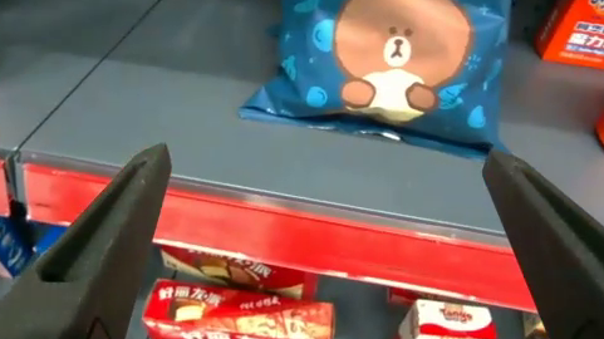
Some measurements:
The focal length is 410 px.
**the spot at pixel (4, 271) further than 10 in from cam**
Yes.

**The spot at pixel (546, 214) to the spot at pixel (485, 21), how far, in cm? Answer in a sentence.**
Taking depth into account, the spot at pixel (546, 214) and the spot at pixel (485, 21) are 18.7 cm apart.

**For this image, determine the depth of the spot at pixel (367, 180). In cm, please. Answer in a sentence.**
Relative to the camera, the spot at pixel (367, 180) sits at a depth of 27.9 cm.

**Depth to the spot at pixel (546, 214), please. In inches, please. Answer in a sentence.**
From the lens, the spot at pixel (546, 214) is about 3.7 in away.

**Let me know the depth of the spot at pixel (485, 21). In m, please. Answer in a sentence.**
From where the picture was taken, the spot at pixel (485, 21) is about 0.244 m away.

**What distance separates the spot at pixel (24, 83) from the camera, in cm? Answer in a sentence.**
From where the picture was taken, the spot at pixel (24, 83) is about 33.2 cm away.

